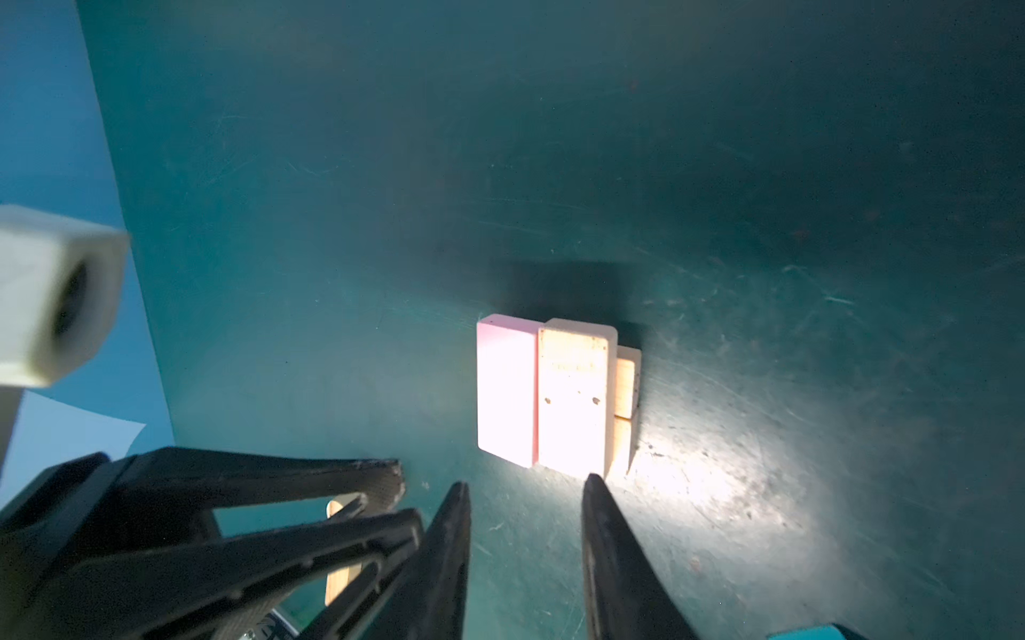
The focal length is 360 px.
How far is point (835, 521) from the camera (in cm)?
13.0
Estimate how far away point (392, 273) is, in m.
0.223
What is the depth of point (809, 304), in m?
0.123
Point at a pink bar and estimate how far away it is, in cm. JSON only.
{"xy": [507, 336], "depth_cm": 15.3}
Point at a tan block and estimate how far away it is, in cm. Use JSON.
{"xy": [574, 345], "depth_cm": 13.8}
